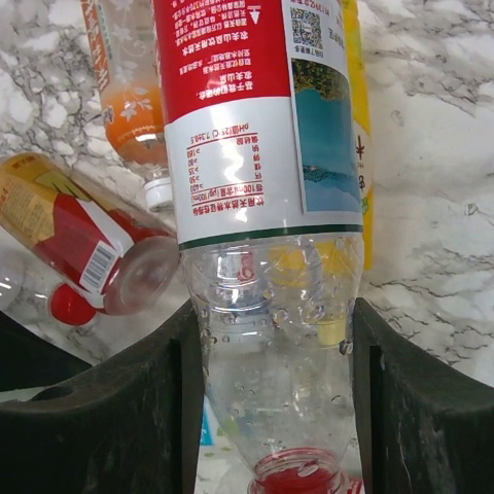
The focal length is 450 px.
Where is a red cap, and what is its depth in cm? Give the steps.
Location: (73, 311)
Edge pixels: (52, 292), (86, 323)
Size in pixels = √((86 − 52)² + (323 − 292)²) = 46 px
Actual size ≈ 3.3 cm
Distance = focal length × actual size ÷ size in pixels = 450 × 3.3 ÷ 46 = 32.3 cm
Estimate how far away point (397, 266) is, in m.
0.299
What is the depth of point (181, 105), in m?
0.124
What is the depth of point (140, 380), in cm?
8.1
